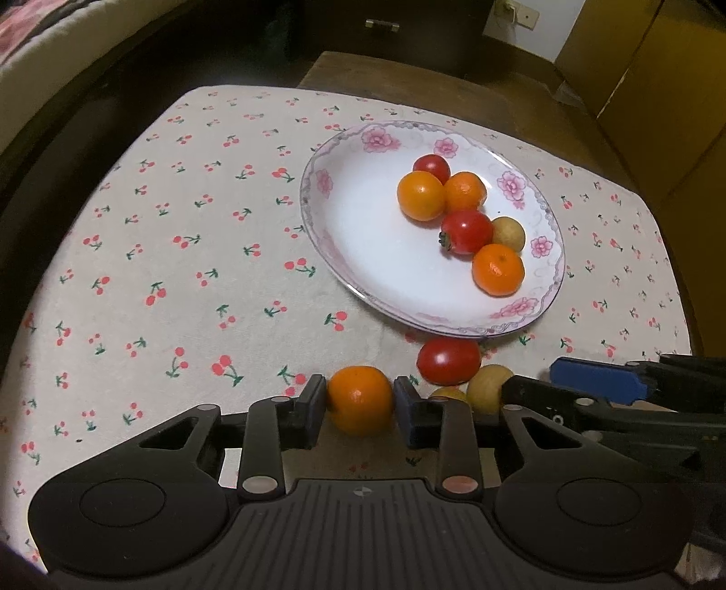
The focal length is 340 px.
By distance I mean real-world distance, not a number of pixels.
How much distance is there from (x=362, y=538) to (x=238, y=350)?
0.496ft

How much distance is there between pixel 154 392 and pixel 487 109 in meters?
0.46

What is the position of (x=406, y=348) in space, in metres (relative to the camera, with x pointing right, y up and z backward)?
(0.026, -0.025, -0.197)

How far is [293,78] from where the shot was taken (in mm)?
744

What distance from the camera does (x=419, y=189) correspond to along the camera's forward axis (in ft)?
0.70

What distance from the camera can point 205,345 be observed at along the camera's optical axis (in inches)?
6.98

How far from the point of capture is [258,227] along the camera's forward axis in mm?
218

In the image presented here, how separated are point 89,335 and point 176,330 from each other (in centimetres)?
6.6

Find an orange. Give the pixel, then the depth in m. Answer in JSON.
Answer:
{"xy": [360, 400], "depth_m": 0.140}

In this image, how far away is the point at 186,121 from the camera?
0.859 ft

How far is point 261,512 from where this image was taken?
5.1cm

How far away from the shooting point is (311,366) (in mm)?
183

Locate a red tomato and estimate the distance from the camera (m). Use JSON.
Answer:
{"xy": [448, 361], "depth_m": 0.174}

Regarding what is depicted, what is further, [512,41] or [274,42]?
[512,41]

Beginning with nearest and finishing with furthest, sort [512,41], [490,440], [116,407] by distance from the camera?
[490,440] → [116,407] → [512,41]

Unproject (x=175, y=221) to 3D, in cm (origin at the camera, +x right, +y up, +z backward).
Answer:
(-13.2, 6.0, -20.9)

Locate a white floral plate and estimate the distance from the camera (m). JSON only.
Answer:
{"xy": [363, 254], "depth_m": 0.211}

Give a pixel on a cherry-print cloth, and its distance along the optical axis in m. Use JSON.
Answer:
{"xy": [182, 272], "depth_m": 0.193}

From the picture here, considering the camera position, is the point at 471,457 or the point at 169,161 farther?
the point at 169,161

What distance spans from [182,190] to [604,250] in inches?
14.85

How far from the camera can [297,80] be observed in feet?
2.44
